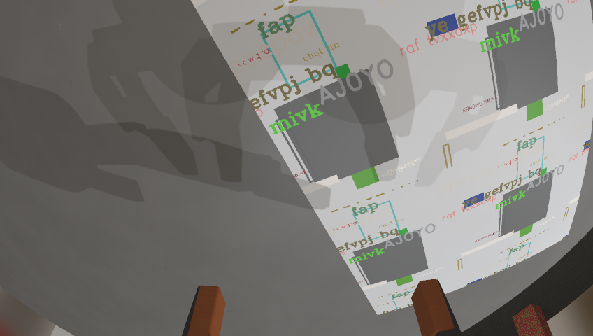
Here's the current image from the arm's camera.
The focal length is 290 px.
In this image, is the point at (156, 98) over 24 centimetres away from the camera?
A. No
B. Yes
A
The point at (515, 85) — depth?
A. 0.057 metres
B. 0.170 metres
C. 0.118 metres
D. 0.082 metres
C
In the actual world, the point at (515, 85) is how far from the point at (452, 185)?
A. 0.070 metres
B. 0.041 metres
A
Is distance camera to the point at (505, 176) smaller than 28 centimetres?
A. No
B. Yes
B
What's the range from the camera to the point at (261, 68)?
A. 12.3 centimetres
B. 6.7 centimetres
A
